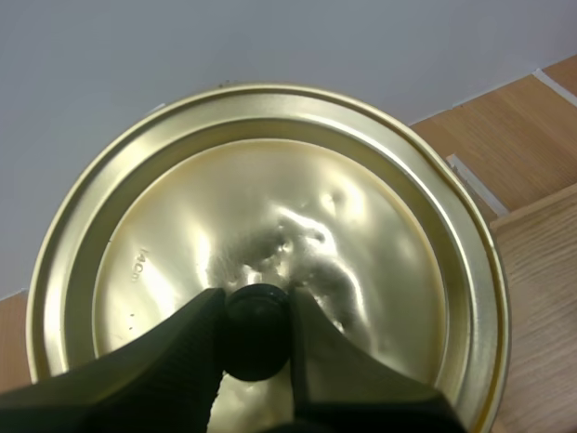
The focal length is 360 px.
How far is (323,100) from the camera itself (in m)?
0.137

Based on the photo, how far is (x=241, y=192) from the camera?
146mm

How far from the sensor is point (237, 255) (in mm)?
144

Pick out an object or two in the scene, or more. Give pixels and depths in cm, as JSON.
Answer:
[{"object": "lid", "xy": [270, 194], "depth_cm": 14.5}]

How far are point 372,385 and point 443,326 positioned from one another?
89mm

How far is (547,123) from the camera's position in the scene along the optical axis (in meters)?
0.386

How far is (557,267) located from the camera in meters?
0.297

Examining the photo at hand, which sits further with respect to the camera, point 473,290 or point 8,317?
point 8,317

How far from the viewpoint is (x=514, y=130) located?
38.7 centimetres

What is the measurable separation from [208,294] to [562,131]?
42.8cm

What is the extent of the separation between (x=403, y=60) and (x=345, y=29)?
0.264 ft

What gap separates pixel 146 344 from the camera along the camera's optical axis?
0.082m

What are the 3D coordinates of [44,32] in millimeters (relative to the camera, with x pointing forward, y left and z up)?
(204, 138, 104)

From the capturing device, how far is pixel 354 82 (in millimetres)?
327

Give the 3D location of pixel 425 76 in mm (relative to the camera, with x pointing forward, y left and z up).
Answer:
(357, -137, 141)

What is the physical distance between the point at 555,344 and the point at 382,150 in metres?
0.247

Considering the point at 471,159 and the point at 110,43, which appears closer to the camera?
the point at 110,43

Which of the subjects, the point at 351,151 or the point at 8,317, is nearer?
the point at 351,151
